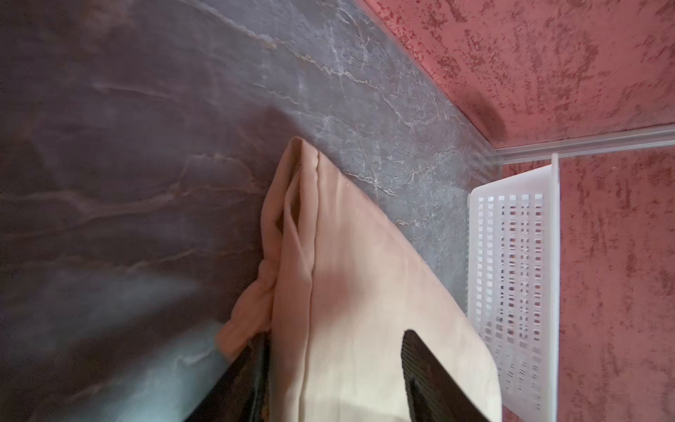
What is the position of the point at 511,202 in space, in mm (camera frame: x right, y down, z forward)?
(243, -9, 326)

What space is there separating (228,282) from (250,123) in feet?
0.23

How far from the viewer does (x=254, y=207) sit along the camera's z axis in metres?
0.12

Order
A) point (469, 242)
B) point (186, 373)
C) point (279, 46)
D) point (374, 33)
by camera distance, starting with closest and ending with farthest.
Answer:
1. point (186, 373)
2. point (279, 46)
3. point (374, 33)
4. point (469, 242)

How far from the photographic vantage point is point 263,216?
120 mm

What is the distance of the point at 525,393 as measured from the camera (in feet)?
0.97

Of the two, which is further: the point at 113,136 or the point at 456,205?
the point at 456,205

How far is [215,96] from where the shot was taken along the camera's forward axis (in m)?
0.10

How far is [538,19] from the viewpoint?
22.3 cm

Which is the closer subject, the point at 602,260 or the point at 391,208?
the point at 391,208

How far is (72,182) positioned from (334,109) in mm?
130

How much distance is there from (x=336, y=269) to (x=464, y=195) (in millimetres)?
329

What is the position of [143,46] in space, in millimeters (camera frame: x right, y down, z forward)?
(-70, -56, 87)

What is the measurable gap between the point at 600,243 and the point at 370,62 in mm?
685

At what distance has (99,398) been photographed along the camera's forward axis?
79 mm

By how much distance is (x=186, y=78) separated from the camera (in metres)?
0.10

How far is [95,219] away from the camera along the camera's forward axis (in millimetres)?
78
